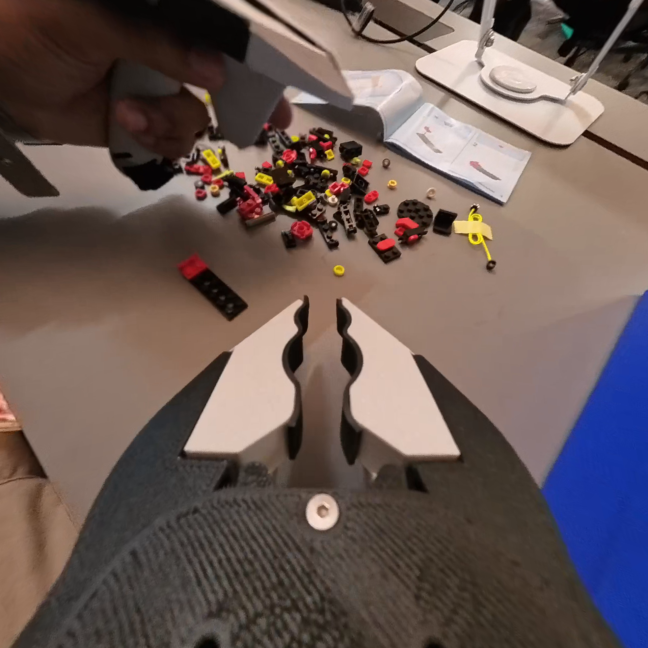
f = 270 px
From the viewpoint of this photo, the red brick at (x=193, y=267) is 0.19 meters away.
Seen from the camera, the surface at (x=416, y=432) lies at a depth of 0.07 meters.
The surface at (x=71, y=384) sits 0.15 meters from the camera.
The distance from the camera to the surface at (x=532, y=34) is 2.39 meters.
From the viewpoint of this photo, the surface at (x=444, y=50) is 0.39 meters away.
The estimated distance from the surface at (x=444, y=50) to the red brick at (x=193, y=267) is 0.49 meters.
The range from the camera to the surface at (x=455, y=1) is 2.00 meters.
